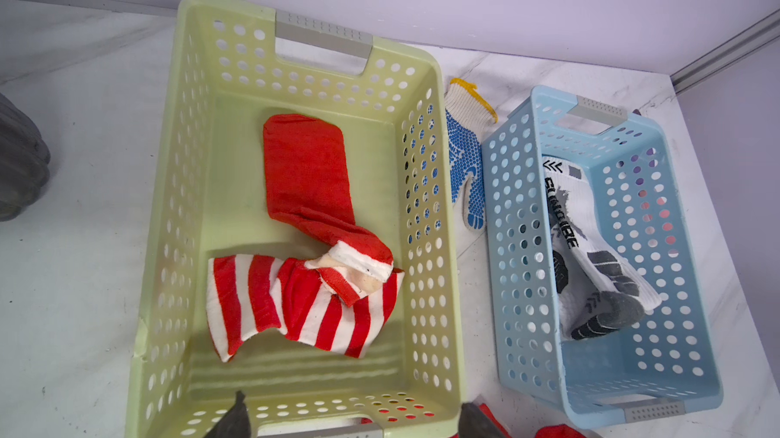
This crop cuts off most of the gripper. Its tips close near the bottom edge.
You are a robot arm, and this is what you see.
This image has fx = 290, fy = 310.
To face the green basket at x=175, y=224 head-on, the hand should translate 12.4 cm left and 1.6 cm up.
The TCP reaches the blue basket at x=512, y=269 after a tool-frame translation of 15.8 cm right, 5.9 cm down and 19.8 cm forward.
